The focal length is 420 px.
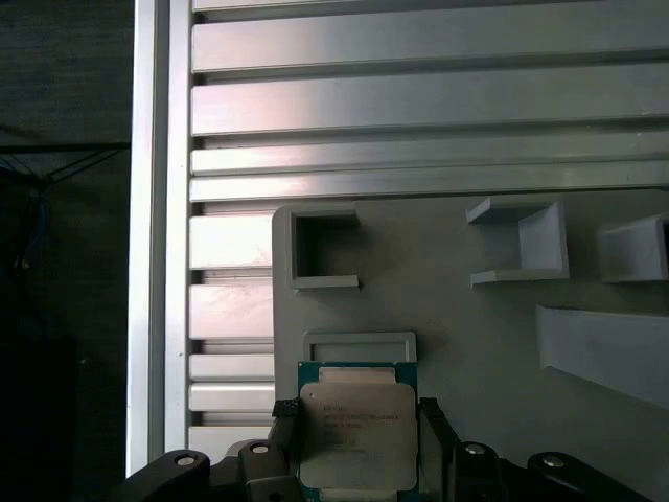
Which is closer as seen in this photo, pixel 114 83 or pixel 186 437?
pixel 186 437

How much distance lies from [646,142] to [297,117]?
198mm

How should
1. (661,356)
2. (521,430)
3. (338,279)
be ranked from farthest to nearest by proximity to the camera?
(521,430), (338,279), (661,356)

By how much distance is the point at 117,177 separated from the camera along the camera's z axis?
3.741 ft

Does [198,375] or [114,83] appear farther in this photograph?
[114,83]

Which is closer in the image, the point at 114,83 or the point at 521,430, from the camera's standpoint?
the point at 521,430

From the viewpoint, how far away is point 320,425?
0.488 feet

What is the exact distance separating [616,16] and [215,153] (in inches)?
9.66

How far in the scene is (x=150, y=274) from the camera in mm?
241

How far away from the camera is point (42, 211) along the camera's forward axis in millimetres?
1117

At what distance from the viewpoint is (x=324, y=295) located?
0.743 feet

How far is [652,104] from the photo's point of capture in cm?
23.1

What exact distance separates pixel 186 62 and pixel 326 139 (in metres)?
0.10

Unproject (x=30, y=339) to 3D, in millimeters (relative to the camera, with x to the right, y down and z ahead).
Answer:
(-804, 224, 1093)

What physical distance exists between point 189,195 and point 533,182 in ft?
0.65

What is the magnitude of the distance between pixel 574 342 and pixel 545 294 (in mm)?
38

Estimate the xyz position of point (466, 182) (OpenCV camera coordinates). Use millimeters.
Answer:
(76, -41, 234)

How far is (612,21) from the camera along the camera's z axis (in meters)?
0.24

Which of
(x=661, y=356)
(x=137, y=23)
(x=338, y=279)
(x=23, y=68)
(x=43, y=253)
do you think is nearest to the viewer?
(x=661, y=356)

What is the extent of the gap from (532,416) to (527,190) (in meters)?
0.12

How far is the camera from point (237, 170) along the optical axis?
245mm

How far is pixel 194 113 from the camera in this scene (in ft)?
0.81

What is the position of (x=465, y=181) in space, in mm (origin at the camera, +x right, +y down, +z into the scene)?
(75, -42, 234)
